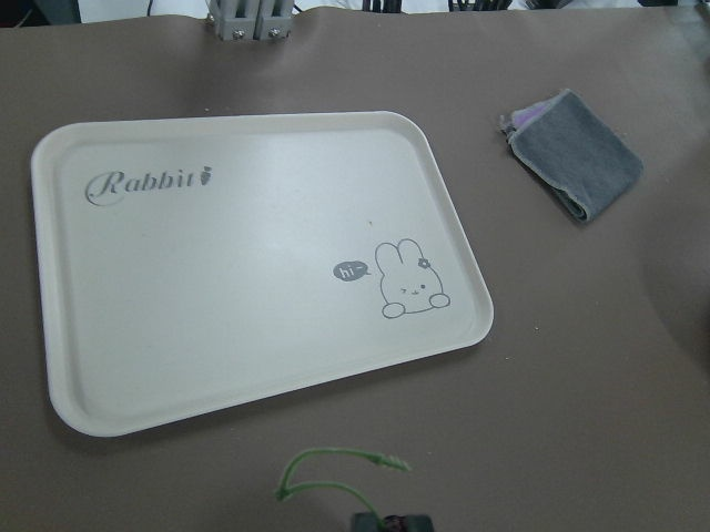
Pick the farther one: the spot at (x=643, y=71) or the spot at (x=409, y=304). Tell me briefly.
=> The more distant is the spot at (x=643, y=71).
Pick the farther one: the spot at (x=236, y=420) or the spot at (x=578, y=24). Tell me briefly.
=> The more distant is the spot at (x=578, y=24).
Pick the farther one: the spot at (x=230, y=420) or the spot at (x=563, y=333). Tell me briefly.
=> The more distant is the spot at (x=563, y=333).
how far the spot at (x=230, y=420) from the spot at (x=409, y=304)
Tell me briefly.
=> My estimate is 157 millimetres.
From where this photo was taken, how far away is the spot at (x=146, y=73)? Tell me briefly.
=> It's 411 millimetres away.
